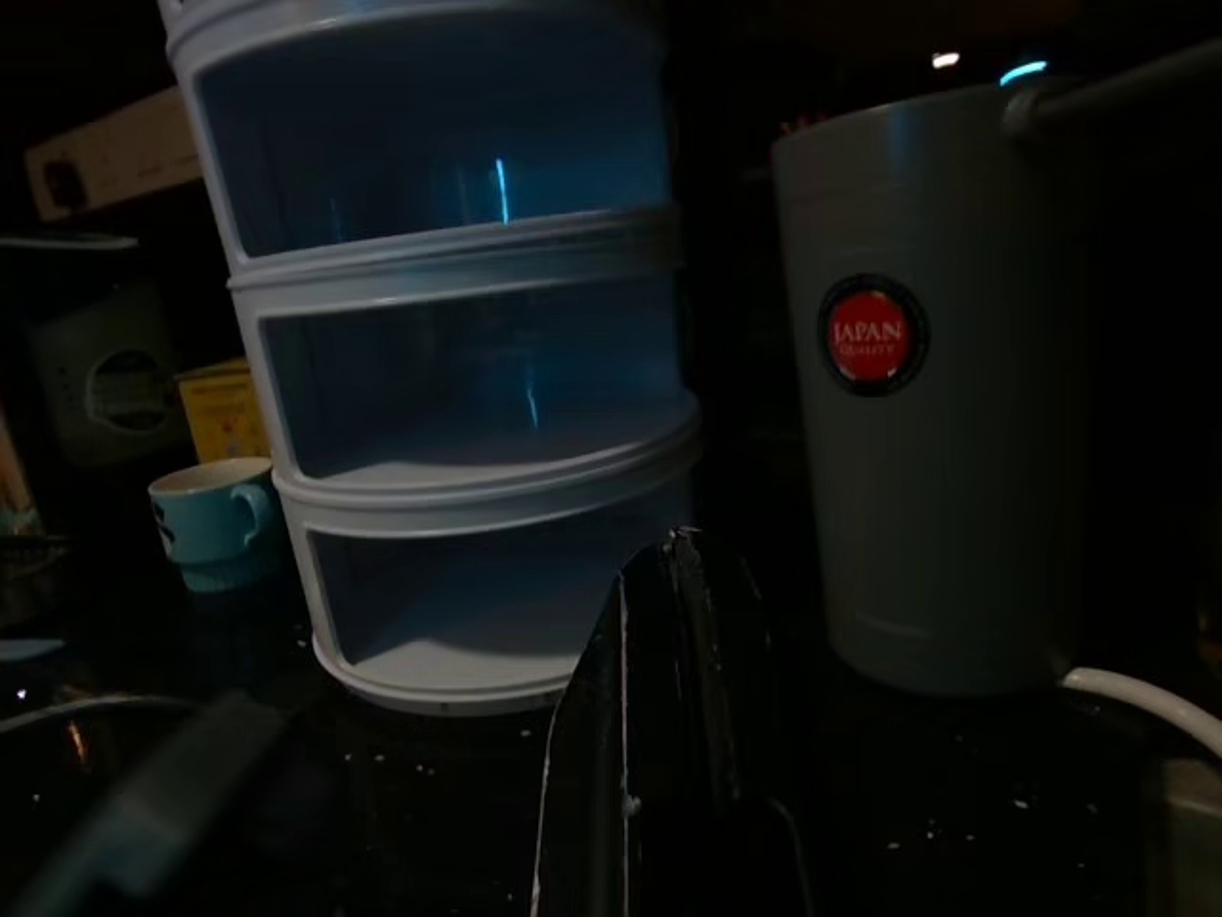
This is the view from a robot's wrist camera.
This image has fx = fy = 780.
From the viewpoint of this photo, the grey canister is 28 cm away.
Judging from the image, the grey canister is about 24 cm long.
